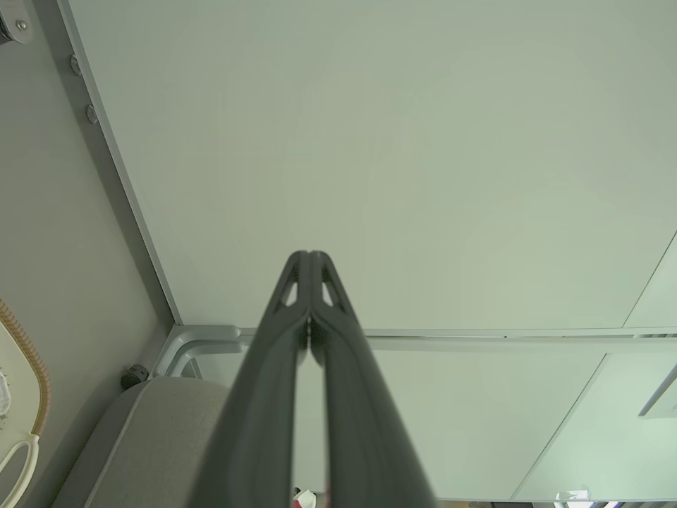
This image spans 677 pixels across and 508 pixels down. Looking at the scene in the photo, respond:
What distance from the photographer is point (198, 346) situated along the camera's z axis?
37.58 inches

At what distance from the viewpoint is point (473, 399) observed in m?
1.063

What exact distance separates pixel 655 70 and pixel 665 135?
118 millimetres

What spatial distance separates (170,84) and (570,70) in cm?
65.6

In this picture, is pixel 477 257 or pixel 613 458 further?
pixel 613 458

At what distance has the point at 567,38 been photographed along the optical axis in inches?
20.75

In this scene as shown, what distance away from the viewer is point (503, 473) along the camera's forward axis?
1354mm

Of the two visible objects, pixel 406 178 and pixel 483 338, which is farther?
pixel 483 338

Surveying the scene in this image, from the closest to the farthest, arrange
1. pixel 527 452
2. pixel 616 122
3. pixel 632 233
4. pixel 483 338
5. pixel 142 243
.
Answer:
pixel 616 122, pixel 632 233, pixel 142 243, pixel 483 338, pixel 527 452

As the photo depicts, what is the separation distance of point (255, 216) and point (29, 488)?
0.624 metres

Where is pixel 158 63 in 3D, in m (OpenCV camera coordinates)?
(-0.304, -0.326, 0.538)

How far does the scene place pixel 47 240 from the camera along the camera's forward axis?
1.788 feet

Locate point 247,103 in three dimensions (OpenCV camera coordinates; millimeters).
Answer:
(-160, -268, 585)

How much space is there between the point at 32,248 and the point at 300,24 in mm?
575

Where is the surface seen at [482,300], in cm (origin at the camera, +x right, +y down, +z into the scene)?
(34.0, 10.9, 85.9)

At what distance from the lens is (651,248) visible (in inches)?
29.83

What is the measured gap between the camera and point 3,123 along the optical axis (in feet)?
1.485

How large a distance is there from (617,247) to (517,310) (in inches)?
9.56

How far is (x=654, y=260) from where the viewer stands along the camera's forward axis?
0.779m

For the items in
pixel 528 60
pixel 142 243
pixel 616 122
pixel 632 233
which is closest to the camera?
pixel 528 60

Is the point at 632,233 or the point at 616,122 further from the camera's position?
the point at 632,233

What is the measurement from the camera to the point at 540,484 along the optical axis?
1404mm

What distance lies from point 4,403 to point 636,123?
102.0 centimetres
